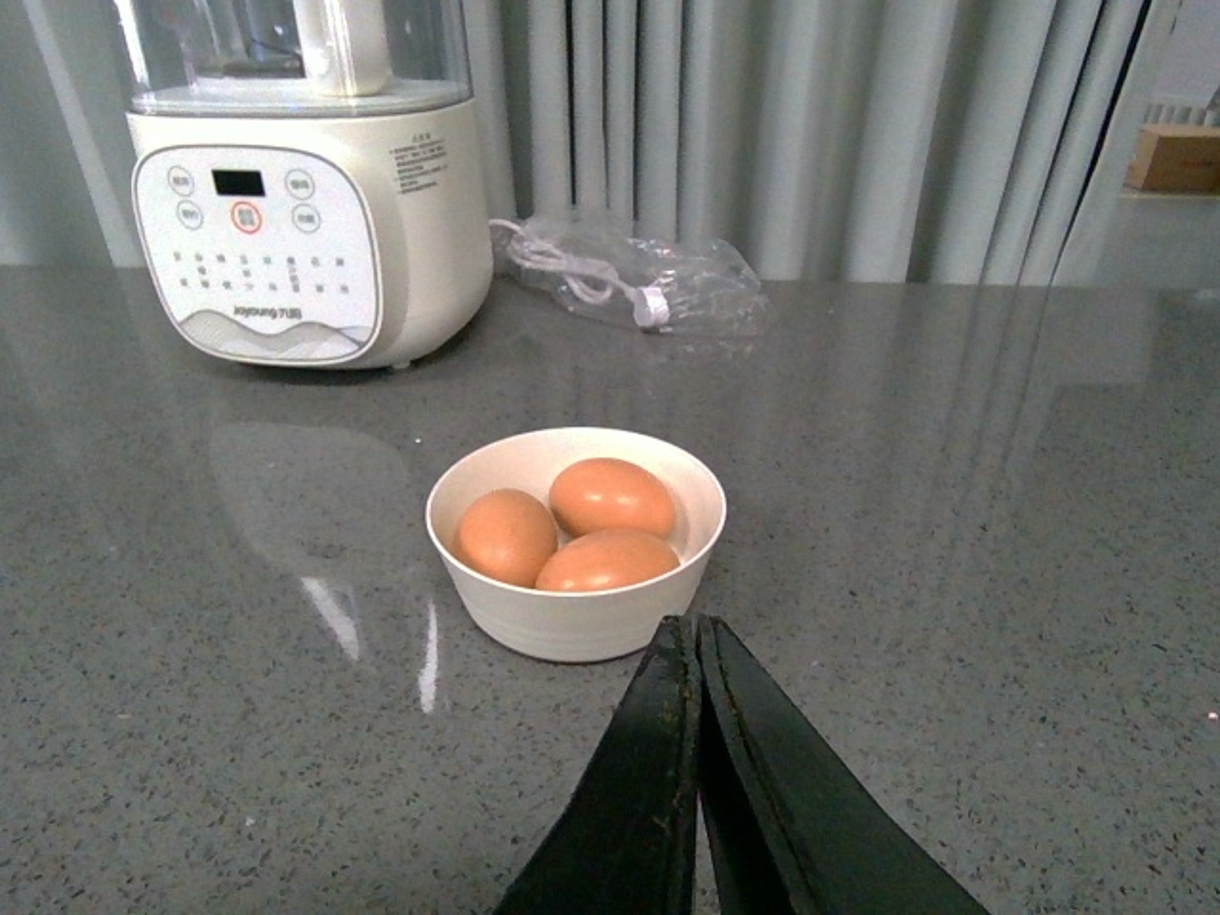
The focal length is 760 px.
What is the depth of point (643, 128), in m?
0.665
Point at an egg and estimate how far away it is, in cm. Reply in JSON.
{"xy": [506, 538], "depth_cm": 29.6}
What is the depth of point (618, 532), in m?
0.294
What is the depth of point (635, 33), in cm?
62.2
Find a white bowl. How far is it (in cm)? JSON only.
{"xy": [540, 624], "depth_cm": 27.0}
